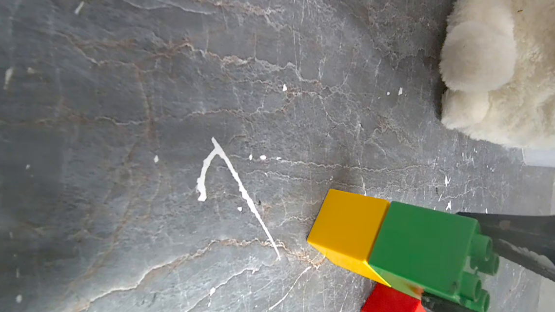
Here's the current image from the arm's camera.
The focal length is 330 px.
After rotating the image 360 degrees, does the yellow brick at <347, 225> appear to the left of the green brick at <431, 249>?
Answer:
yes
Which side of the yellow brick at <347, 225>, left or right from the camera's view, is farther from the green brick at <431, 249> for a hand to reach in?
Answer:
left
